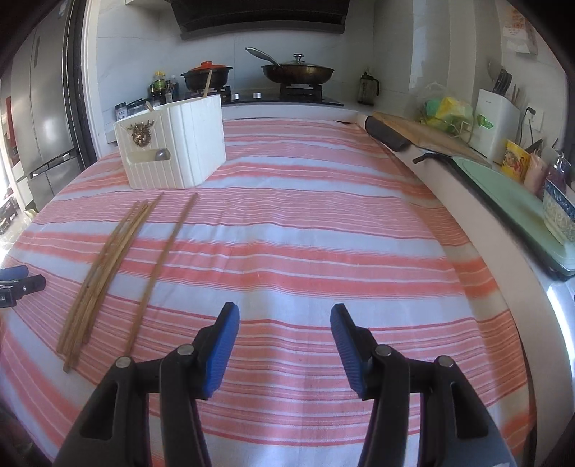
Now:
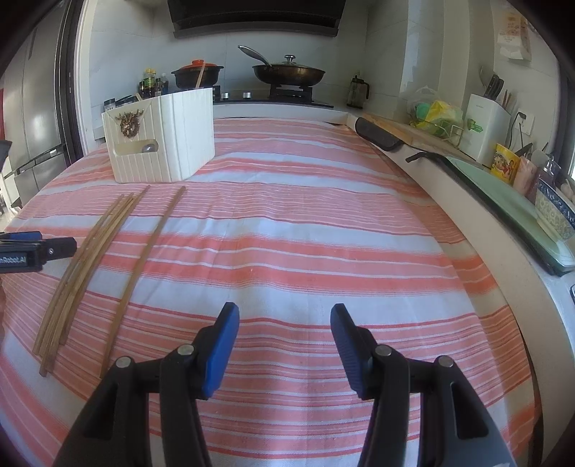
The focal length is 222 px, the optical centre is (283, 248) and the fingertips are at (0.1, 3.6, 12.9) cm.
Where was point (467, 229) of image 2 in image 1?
[470, 232]
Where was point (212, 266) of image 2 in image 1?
[223, 271]
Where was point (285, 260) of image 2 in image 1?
[290, 265]
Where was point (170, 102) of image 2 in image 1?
[179, 112]
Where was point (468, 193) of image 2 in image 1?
[472, 195]
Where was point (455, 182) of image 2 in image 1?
[460, 184]
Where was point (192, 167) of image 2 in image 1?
[203, 173]
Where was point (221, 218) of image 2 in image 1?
[232, 225]
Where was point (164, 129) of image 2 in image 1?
[175, 138]
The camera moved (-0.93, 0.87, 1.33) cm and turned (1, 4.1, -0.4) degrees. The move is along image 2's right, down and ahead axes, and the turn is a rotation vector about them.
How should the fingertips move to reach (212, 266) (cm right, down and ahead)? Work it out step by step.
In image 1: (223, 271)
Lens distortion: small
Corrected for the turn = (223, 271) rotated by (-1, -4.1, 0.4) degrees = (205, 275)
Shift in y = 275 − 266 = 9 px, too small to triangulate
Estimated depth ≈ 16.6 cm
Right of the camera ≈ -5.6 cm
Down from the camera ≈ 1.4 cm
From the fingertips = (right, down, depth) − fingertips = (-5.6, 1.4, 16.6) − (0.1, 3.6, 12.9) = (-5.7, -2.2, 3.7) cm
Would the fingertips close on that exact spot? no
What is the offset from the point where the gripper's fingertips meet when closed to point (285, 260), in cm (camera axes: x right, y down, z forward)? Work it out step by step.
In image 1: (290, 265)
Lens distortion: small
Corrected for the turn = (290, 265) rotated by (-1, -4.1, 0.4) degrees = (274, 269)
Shift in x = 274 − 285 = -11 px
Pixels from centre = 274 − 283 = -9 px
Depth = (focal length × move right − pixels from centre × move ahead) / shift = (222 × (-0.93) − (-9) × 1.33) / (-11) = (-206.46 − (-11.97)) / (-11) = -194.49 / (-11) = 17.7 cm
Right of the camera = (x − centre x) × depth / focal length = (285 − 283) × 17.7 / 222 = 0.2 cm
Down from the camera = (y − centre y) × depth / focal length = (260 − 248) × 17.7 / 222 = 1.0 cm
From the fingertips = (right, down, depth) − fingertips = (0.2, 1.0, 17.7) − (0.1, 3.6, 12.9) = (0.1, -2.6, 4.8) cm
Would the fingertips close on that exact spot? no
